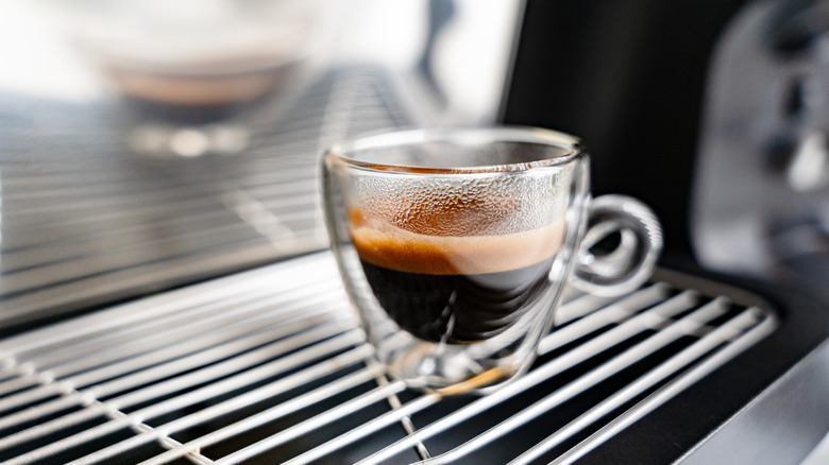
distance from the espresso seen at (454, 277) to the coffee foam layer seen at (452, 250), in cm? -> 0.8 centimetres
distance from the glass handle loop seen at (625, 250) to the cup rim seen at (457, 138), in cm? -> 5.6 centimetres
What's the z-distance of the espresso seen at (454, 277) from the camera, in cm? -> 19.0 centimetres
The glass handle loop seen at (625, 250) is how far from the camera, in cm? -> 22.7 centimetres
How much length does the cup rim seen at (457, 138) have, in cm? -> 6.9 centimetres
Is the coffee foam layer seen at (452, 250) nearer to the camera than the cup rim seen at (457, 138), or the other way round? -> the coffee foam layer
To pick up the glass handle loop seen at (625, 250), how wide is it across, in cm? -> 2.1 centimetres
